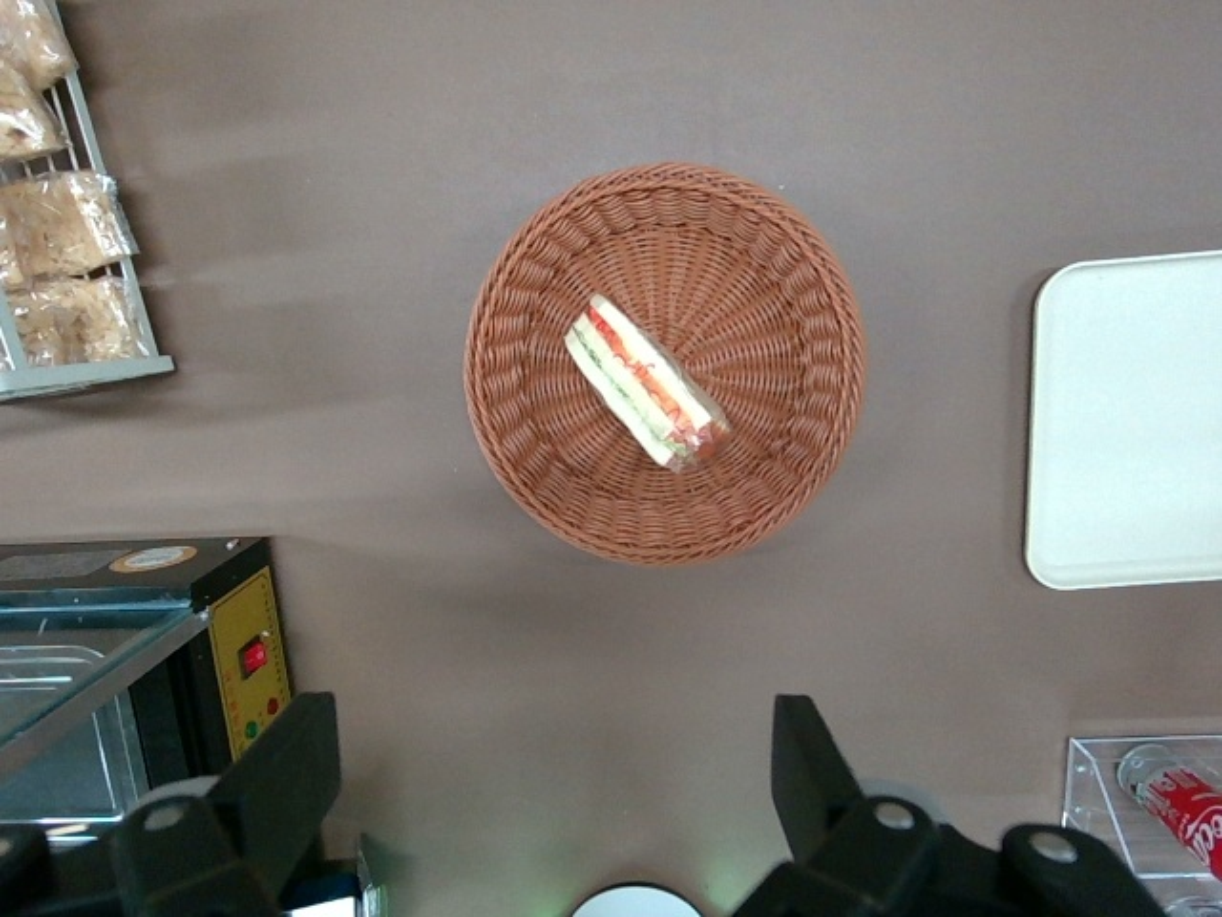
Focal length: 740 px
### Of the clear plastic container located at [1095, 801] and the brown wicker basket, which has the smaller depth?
the brown wicker basket

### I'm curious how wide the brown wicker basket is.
about 29 cm

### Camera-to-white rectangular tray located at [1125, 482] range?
about 60 cm

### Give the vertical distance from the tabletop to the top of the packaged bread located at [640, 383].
about 13 cm

